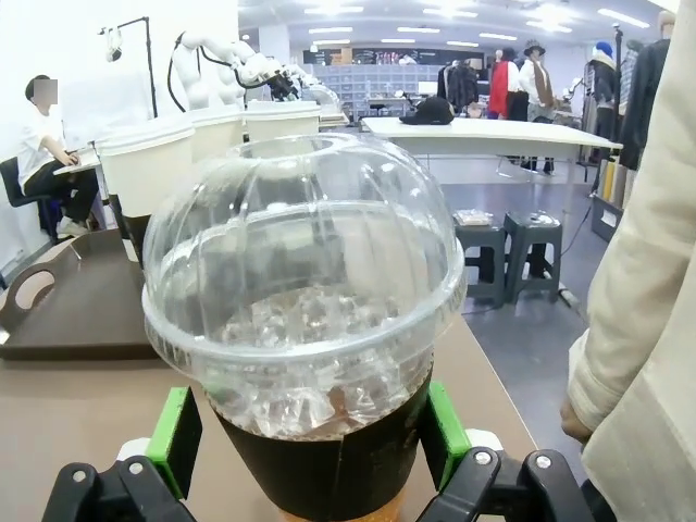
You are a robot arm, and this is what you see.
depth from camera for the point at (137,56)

75.1 in.

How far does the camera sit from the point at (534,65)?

153.7 in.

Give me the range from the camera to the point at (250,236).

3.4 in.

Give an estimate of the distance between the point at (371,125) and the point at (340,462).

66.9 in.

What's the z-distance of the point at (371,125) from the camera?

64.9 in.

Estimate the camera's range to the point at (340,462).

3.8 in.

